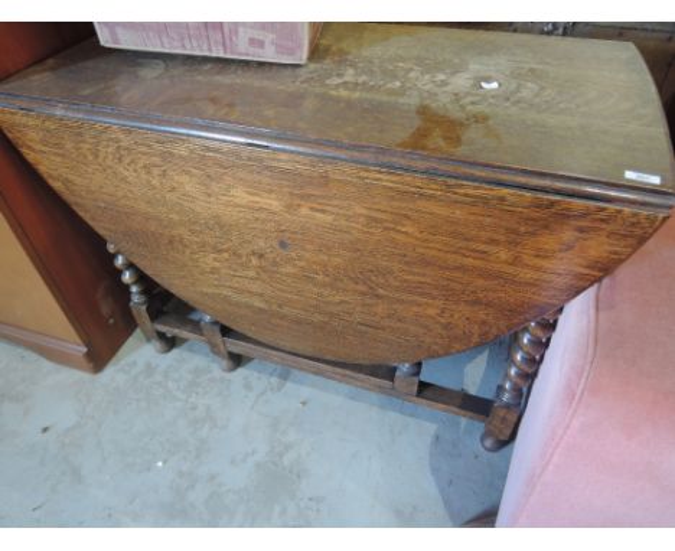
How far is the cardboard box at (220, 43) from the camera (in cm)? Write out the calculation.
Edges: (99, 41), (314, 41)
Actual size ~ 37.2 cm
Size in pixels = 314 - 99 = 215 px
Focal length ~ 480 px
Distance from the camera = focal length * actual size / size in pixels = 480 * 37.2 / 215 = 83.1 cm
